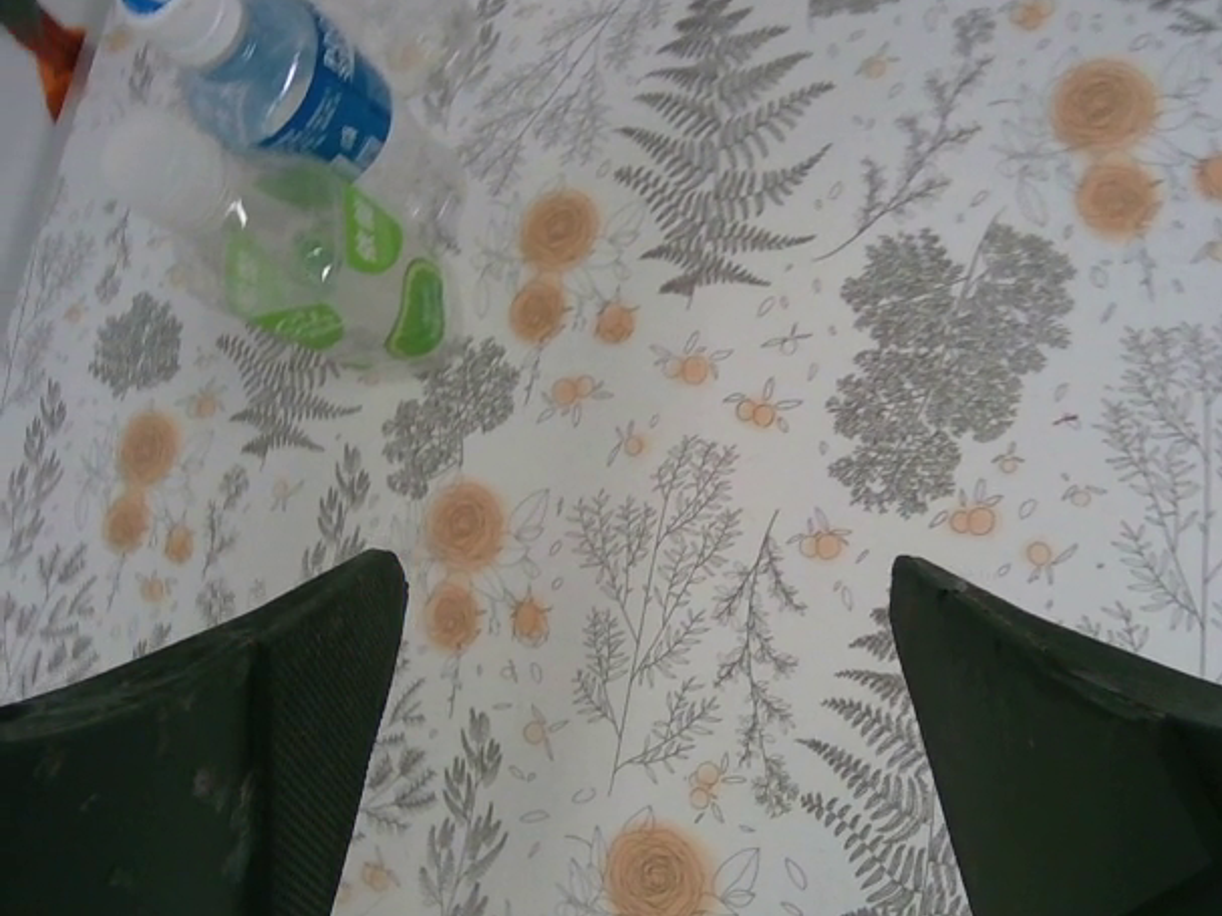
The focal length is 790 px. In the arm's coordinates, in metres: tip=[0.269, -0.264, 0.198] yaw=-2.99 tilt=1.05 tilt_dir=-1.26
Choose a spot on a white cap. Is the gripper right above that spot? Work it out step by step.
White cap: at (186, 21)
Where the gripper would land: (769, 584)
Offset right in the image ≈ -0.160 m
Offset up in the image ≈ 0.176 m
Image right, in the arm's axes = (cos(yaw), sin(yaw)) = (cos(-2.99), sin(-2.99)) = (-0.989, -0.151)
Image up, in the arm's axes = (-sin(yaw), cos(yaw)) = (0.151, -0.989)
Move = offset right · image right + offset up · image up = -0.160 · (-0.989, -0.151) + 0.176 · (0.151, -0.989) = (0.185, -0.150) m
Goal = tip + move = (0.269, -0.264) + (0.185, -0.150) = (0.454, -0.414) m
Length of the move = √(0.185² + (-0.150)²) = 0.238 m
Lined up (within 0.02 m)? 0.238 ≥ 0.02, so no
